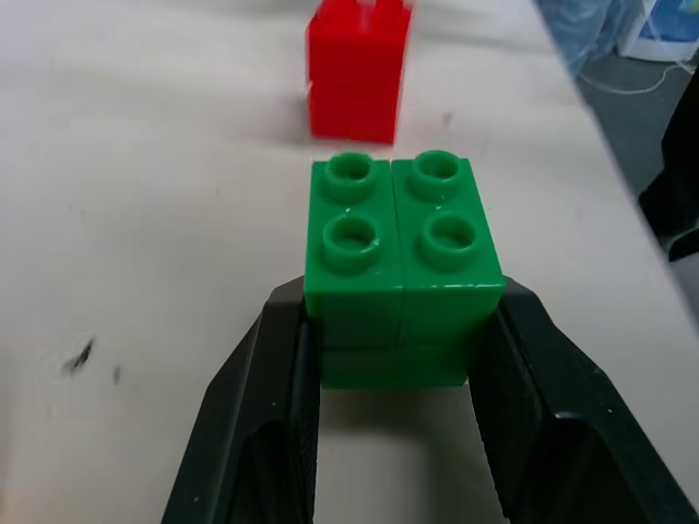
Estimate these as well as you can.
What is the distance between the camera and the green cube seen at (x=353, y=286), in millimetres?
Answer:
72 millimeters
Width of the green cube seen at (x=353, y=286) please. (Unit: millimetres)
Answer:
16 millimeters
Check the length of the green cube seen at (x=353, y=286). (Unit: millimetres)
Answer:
38 millimeters
